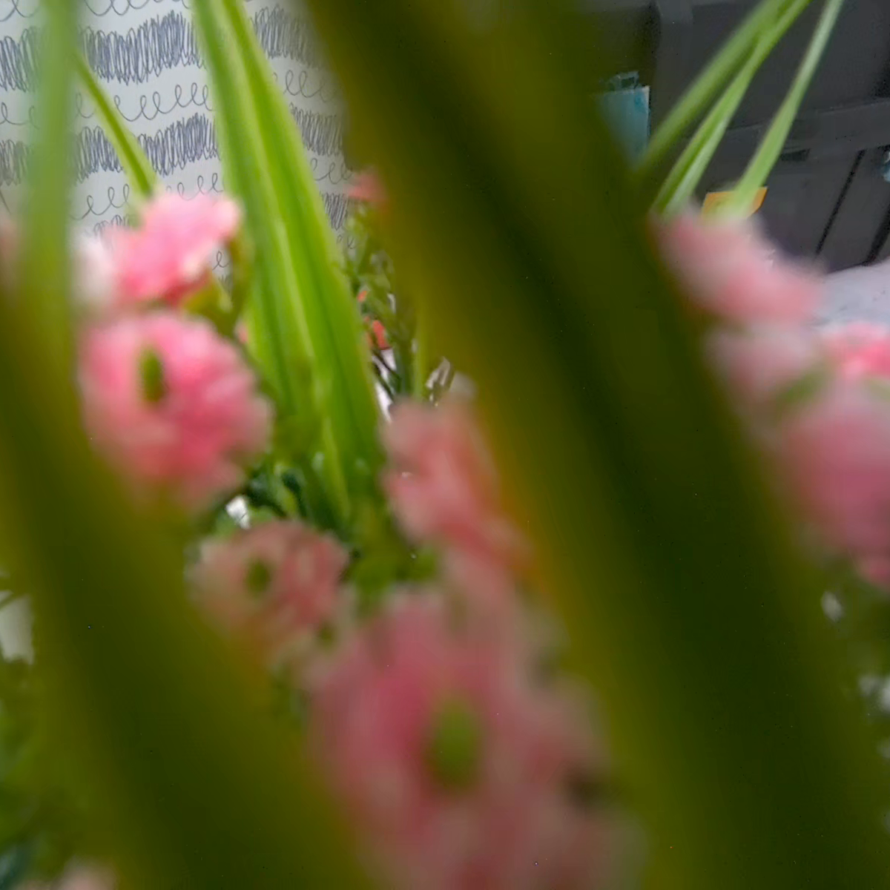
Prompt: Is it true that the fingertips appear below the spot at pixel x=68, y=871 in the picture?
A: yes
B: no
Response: B

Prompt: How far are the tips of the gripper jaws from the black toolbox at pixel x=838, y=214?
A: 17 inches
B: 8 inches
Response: A

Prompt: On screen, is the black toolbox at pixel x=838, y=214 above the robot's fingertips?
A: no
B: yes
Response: B

